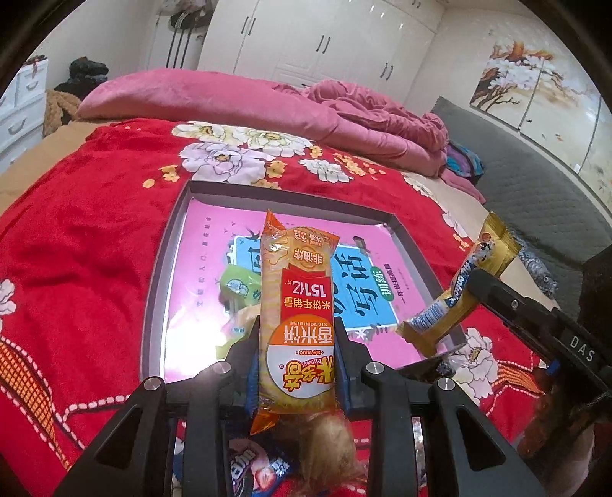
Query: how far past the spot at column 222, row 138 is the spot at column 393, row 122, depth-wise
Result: Approximately 12 inches
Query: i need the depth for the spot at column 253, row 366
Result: Approximately 3 inches
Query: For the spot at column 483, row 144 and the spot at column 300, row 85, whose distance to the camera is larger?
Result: The spot at column 300, row 85
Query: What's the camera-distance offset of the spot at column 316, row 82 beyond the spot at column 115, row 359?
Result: Approximately 75 inches
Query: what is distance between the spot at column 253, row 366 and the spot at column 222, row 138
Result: Approximately 19 inches
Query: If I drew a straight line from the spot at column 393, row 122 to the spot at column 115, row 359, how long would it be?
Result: Approximately 39 inches
